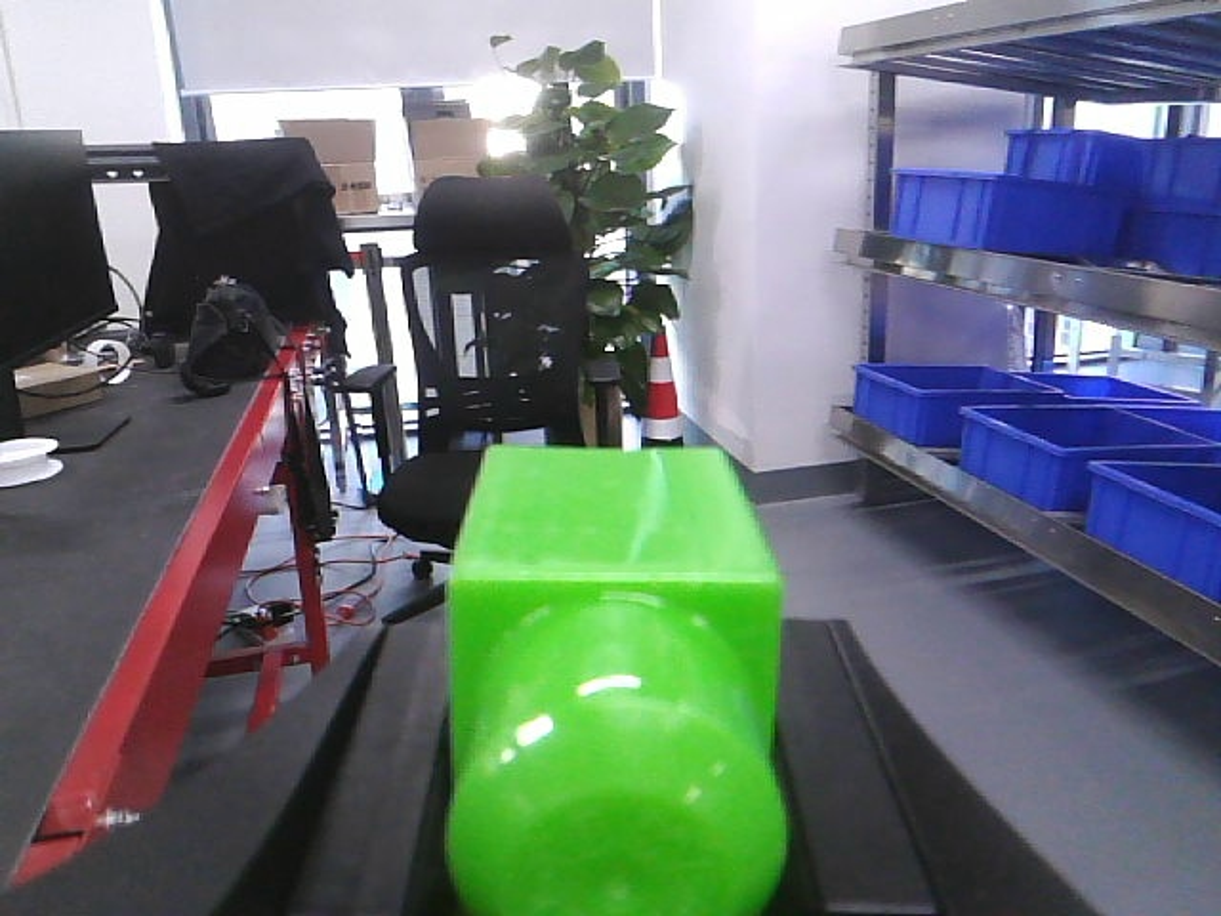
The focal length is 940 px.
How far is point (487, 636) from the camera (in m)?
0.086
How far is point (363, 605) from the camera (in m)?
2.337
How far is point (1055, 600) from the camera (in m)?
2.277
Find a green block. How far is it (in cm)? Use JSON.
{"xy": [611, 554], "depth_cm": 8.9}
